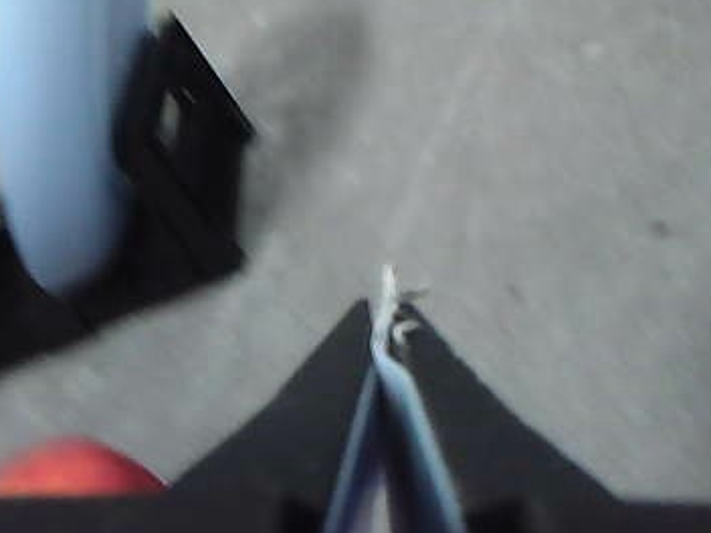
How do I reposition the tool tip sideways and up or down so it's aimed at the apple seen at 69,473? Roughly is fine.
9 centimetres to the left and 10 centimetres down to line up with the apple seen at 69,473.
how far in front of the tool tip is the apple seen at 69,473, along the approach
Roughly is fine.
The apple seen at 69,473: 9 centimetres.
